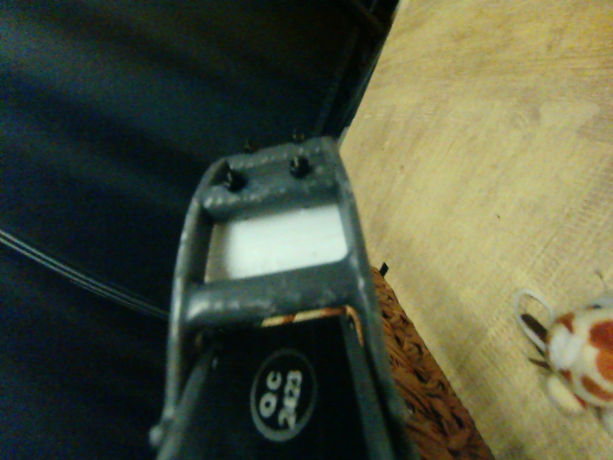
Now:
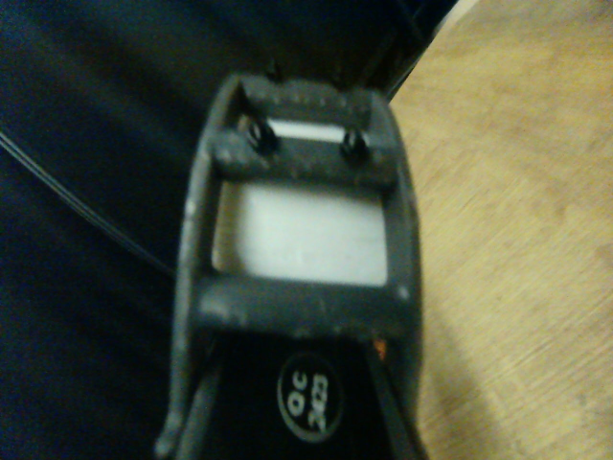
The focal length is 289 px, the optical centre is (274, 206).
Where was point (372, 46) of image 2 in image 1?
[339, 45]
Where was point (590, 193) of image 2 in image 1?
[559, 85]
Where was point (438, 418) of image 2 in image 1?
[466, 356]
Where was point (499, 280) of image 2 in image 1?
[494, 200]
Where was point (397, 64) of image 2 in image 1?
[367, 57]
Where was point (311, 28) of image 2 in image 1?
[278, 41]
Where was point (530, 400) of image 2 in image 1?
[552, 299]
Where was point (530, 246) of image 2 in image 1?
[515, 157]
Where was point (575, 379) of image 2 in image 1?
[592, 260]
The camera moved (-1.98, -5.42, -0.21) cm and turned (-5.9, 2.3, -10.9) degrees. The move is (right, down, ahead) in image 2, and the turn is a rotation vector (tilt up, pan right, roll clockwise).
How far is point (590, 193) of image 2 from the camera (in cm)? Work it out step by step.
Match in image 1: (559, 85)
Lens distortion: too large to triangulate
Depth ~ 19.0 cm
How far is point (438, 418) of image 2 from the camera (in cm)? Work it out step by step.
Match in image 1: (466, 356)
Lens distortion: too large to triangulate
Depth ~ 21.3 cm
